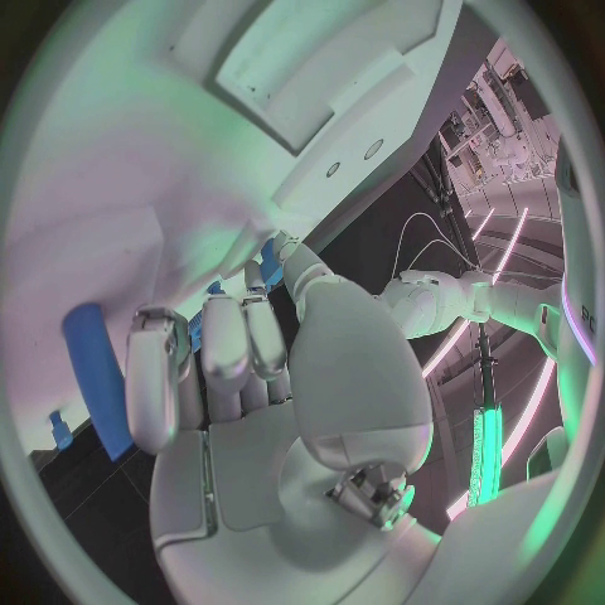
The segment joining the surface at (x=340, y=187) and the surface at (x=432, y=193) has a length of 62.4 centimetres.
Along the optical axis, the surface at (x=432, y=193) is offset behind the surface at (x=340, y=187) by 32.0 centimetres.
Seen from the camera, the surface at (x=402, y=199) lies at a depth of 53.4 centimetres.
The camera's distance to the surface at (x=335, y=255) comes out to 65.6 centimetres.
In this photo, of the surface at (x=187, y=252) and the surface at (x=316, y=194), the one closer to the camera is the surface at (x=187, y=252).
The scene depth at the surface at (x=422, y=202) is 51.2 centimetres.
